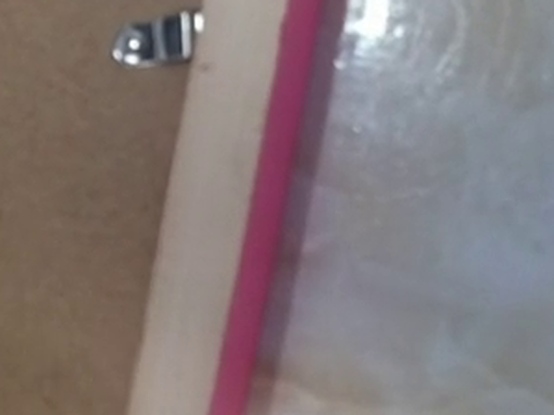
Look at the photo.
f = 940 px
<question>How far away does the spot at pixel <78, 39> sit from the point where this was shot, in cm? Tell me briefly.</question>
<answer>From where the picture was taken, the spot at pixel <78, 39> is about 16.3 cm away.</answer>
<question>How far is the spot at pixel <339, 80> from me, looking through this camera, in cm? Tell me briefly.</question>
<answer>The z-distance from the camera to the spot at pixel <339, 80> is 16.3 cm.</answer>
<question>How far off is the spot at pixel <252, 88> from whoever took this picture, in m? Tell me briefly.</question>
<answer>The distance between the lens and the spot at pixel <252, 88> is 0.149 m.</answer>
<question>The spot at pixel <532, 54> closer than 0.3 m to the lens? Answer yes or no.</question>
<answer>yes</answer>
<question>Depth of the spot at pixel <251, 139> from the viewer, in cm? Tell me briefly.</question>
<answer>From the lens, the spot at pixel <251, 139> is about 14.9 cm away.</answer>
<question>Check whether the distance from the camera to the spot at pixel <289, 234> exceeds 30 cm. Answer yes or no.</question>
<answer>no</answer>
